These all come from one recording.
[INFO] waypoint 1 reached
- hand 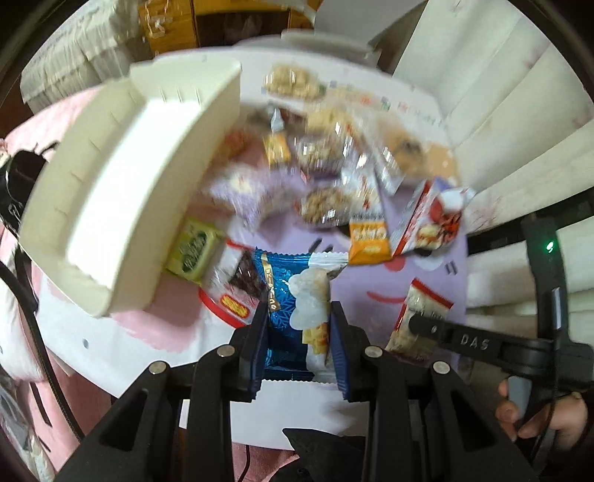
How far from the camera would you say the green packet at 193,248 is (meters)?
Roughly 0.218m.
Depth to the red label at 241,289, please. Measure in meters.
I'd estimate 0.217m.
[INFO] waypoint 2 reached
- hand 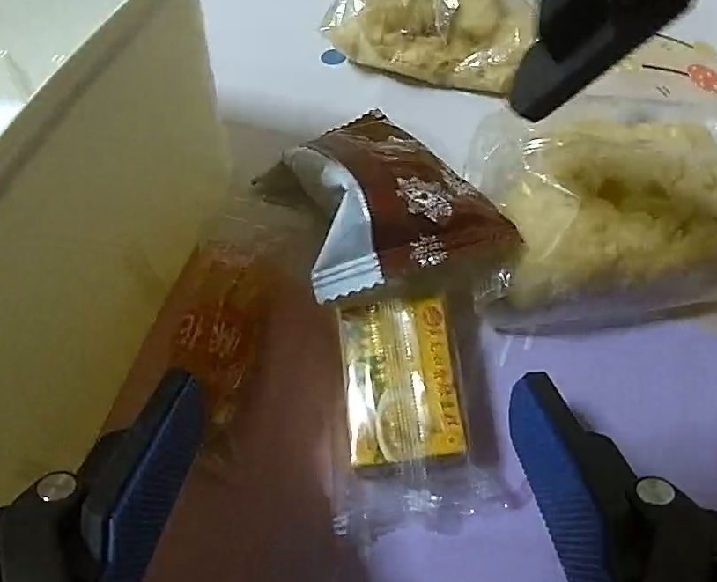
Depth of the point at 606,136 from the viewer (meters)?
Roughly 0.141m.
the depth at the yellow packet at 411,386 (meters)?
0.123m.
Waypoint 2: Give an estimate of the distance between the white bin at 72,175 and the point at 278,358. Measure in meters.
Somewhere around 0.073m.
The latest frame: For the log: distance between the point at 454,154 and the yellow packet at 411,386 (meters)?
They're about 0.090m apart.
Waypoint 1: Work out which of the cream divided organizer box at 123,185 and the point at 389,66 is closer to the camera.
The cream divided organizer box at 123,185, I think.
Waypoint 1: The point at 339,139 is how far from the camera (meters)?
The depth is 0.244m.
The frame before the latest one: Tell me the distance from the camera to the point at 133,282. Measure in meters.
Depth: 0.169m.
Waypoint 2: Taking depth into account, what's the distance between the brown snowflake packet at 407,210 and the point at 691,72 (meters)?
Straight line: 0.175m.
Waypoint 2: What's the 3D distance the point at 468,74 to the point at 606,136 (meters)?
About 0.064m, straight-line.
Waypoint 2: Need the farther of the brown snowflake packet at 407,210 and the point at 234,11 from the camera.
I think the point at 234,11.
